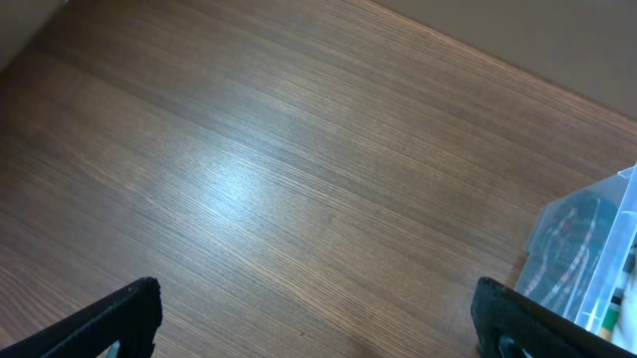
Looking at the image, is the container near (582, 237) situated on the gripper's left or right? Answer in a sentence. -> To grasp the container near (582, 237), the jaws have to slide right.
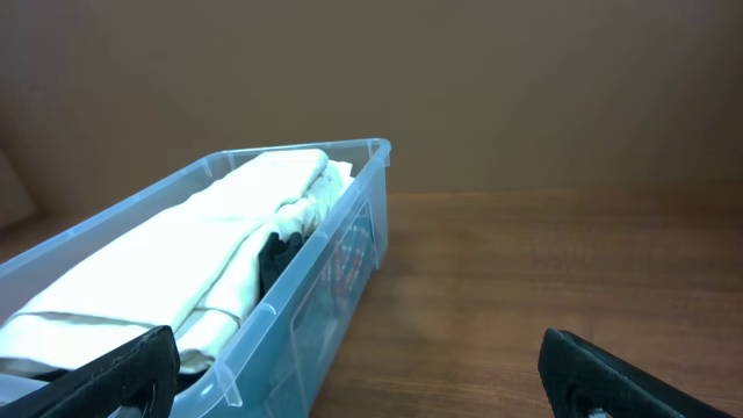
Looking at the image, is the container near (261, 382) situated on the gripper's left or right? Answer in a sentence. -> To grasp the container near (261, 382), the jaws have to slide left.
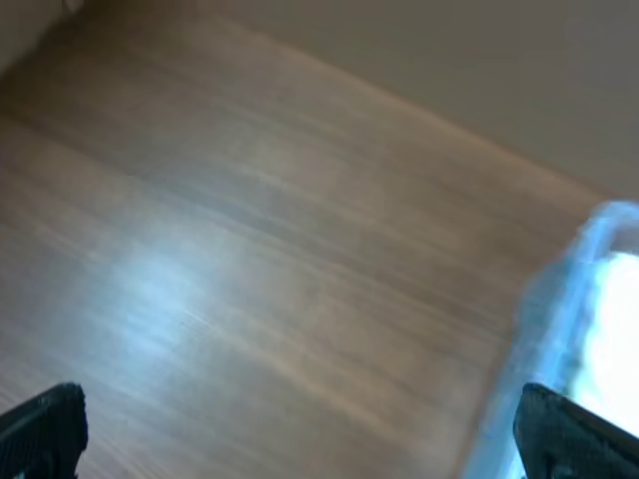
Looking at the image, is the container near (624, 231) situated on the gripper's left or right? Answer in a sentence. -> To grasp the container near (624, 231), the jaws have to slide right.
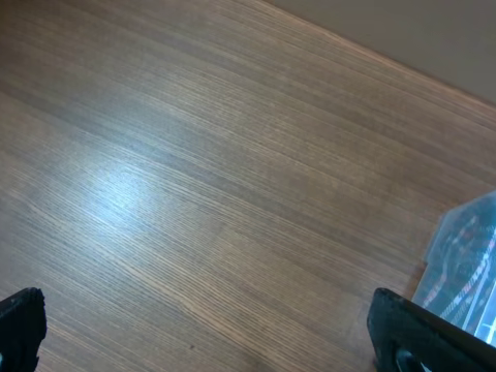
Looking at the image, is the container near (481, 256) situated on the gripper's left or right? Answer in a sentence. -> To grasp the container near (481, 256), the jaws have to slide right.
